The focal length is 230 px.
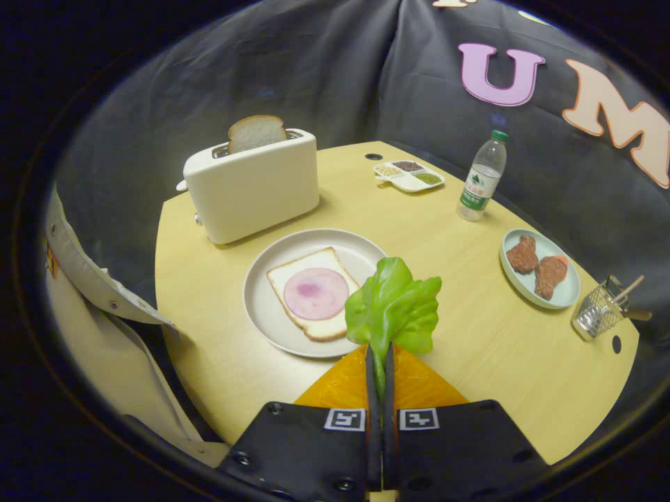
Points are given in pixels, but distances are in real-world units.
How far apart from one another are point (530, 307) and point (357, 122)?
93.3 cm

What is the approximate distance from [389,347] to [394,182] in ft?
1.518

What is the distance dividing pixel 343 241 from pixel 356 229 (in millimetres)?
73

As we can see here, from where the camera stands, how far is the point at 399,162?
1.884ft

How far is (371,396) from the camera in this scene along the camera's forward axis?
0.078 metres

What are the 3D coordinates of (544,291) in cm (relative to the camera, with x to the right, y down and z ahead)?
(34.9, 7.7, 26.2)

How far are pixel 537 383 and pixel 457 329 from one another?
0.175 m

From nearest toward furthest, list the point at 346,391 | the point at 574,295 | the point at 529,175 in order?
the point at 346,391 < the point at 574,295 < the point at 529,175

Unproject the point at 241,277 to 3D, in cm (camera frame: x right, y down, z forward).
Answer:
(-14.8, 4.4, 33.5)

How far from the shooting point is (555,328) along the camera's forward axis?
22.4cm

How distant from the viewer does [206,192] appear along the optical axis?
288 millimetres

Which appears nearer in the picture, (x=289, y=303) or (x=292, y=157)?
(x=289, y=303)

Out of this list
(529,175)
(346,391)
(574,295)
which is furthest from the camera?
(529,175)

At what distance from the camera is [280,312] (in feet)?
0.913

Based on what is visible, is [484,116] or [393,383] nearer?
[393,383]

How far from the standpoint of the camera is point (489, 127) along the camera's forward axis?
17.10 inches

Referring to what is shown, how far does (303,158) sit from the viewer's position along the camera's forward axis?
1.092 ft

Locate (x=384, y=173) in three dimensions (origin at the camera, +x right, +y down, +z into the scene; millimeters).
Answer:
(113, -222, 527)

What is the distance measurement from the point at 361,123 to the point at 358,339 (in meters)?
0.951

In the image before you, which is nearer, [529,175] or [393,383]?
[393,383]

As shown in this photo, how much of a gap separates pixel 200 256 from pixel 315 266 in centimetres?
23.3

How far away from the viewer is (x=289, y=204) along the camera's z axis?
1.268 ft

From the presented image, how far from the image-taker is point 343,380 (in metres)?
0.095
